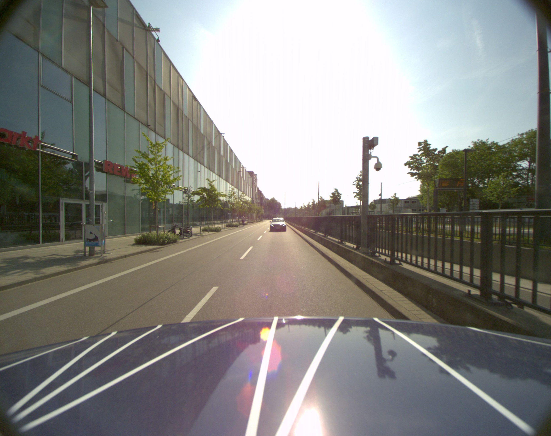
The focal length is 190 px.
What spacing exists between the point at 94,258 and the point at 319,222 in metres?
10.3

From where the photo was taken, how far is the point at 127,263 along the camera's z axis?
7682mm

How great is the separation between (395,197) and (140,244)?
45.6 meters

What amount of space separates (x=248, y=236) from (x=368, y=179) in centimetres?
1329

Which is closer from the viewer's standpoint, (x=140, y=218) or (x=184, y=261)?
(x=184, y=261)

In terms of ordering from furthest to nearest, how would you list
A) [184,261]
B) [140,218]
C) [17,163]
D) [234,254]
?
[140,218] > [17,163] > [234,254] > [184,261]

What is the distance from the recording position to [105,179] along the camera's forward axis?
12.5 metres

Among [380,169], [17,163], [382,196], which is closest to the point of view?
[380,169]

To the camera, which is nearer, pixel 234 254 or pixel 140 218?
pixel 234 254

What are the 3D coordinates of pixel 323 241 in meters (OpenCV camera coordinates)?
(2.15, 0.97, 8.85)

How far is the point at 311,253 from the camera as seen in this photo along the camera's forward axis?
8.68 meters

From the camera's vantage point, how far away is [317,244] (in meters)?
10.1

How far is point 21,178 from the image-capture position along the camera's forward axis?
1105 centimetres

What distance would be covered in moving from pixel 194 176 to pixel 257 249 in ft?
64.6

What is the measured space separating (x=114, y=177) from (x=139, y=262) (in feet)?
29.8

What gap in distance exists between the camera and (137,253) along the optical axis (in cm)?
928

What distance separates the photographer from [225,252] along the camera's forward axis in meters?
9.47

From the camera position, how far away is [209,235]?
18.3 meters

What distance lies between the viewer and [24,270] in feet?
20.2

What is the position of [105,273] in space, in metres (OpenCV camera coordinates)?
(-5.57, 1.74, 6.29)

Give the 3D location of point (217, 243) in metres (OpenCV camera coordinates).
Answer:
(-4.00, 1.55, 13.11)

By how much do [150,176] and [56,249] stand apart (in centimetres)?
555

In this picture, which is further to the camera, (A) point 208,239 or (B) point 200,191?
(B) point 200,191
